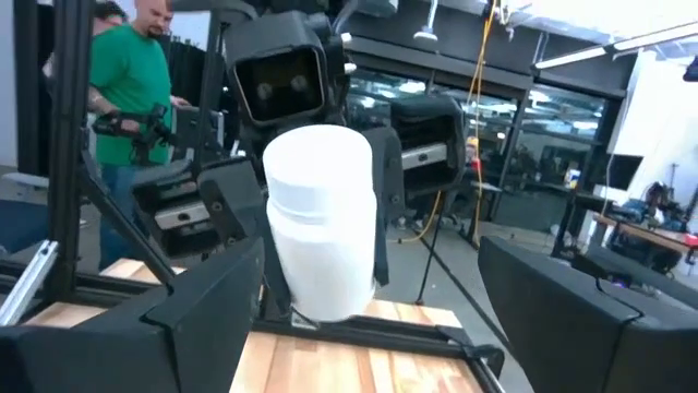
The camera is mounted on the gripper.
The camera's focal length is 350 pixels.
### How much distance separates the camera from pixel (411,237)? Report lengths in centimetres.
about 398.2 cm

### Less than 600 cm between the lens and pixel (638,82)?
yep

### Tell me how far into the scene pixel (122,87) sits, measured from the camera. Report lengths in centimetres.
about 154.8 cm

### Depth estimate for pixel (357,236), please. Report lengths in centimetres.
about 12.2 cm

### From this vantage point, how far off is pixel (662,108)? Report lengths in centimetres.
about 406.1 cm

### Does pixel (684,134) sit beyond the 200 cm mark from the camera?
yep

